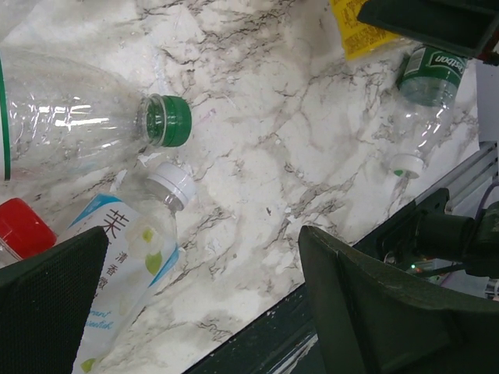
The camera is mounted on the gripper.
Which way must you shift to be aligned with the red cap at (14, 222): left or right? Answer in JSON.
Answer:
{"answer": "left"}
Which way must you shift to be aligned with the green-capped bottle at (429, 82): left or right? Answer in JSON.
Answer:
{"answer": "right"}
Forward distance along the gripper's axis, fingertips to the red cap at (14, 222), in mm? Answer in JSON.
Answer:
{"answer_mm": 10}
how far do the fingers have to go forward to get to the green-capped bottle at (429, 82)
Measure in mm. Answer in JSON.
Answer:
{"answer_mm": 266}
